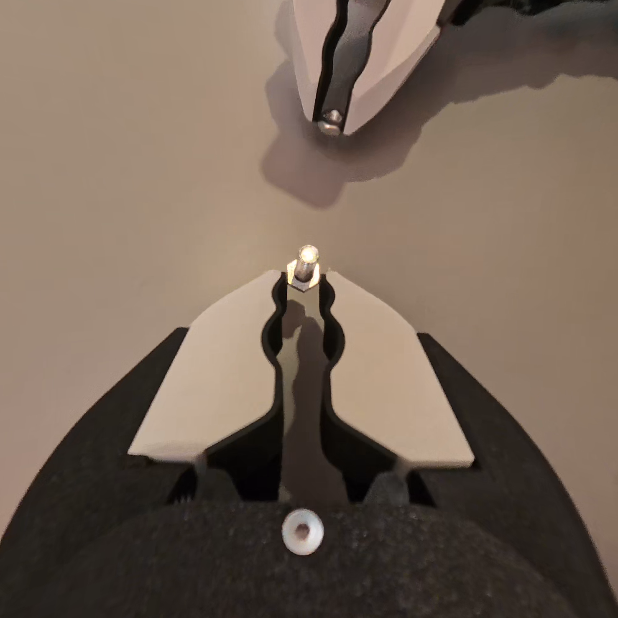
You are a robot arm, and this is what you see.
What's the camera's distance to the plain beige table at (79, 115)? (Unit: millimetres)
177 millimetres
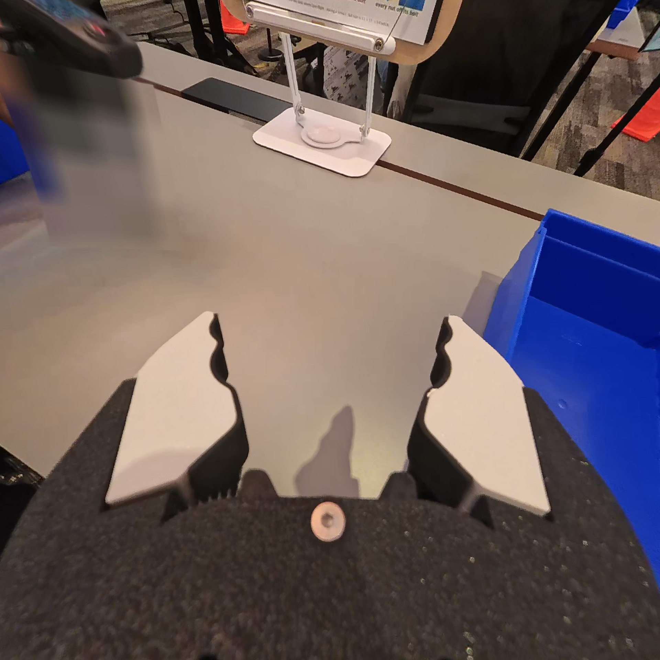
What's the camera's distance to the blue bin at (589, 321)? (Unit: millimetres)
340 millimetres
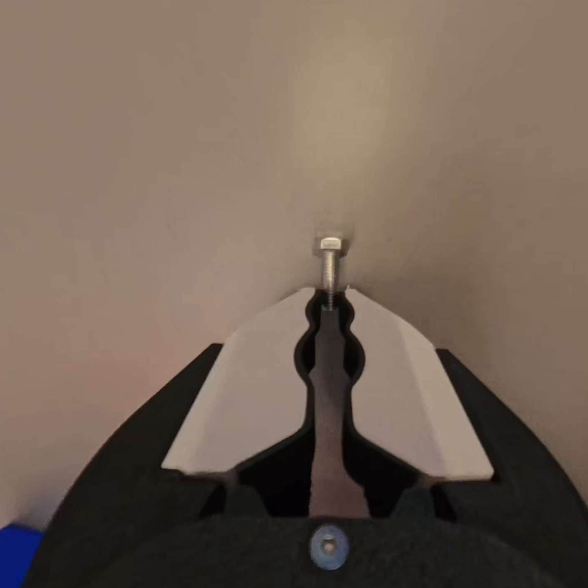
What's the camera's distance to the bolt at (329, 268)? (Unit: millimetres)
137 millimetres
